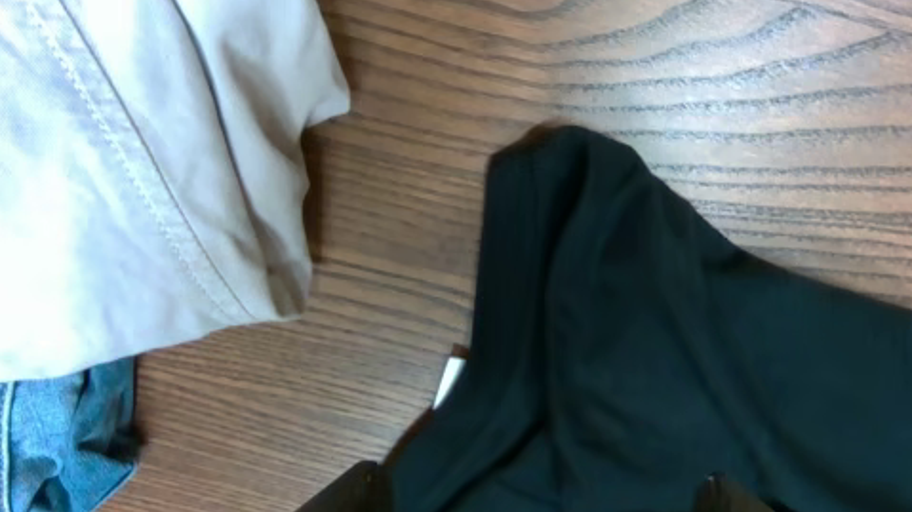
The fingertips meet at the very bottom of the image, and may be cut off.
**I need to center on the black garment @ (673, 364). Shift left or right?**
right

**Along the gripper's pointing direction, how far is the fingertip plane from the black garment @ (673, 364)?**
5.2 in

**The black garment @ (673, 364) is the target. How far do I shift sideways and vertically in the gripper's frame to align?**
right 2.0 in and down 2.5 in

